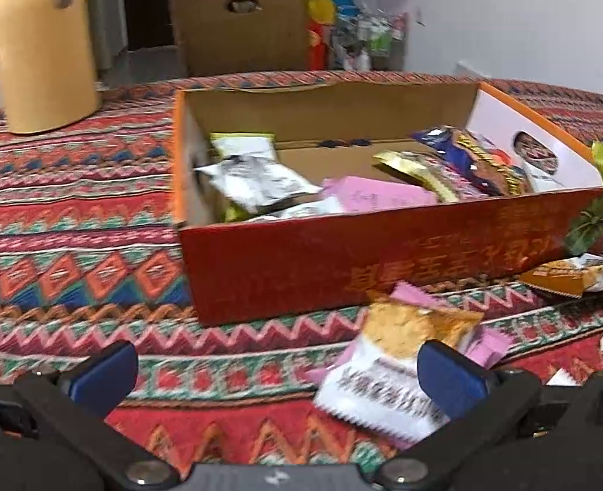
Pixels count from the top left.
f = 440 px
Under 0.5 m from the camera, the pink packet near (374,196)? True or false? True.
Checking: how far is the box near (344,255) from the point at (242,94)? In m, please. 0.228 m.
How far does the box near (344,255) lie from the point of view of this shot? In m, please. 0.230 m.
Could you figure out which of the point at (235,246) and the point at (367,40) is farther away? The point at (367,40).
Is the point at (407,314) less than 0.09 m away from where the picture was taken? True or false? False.
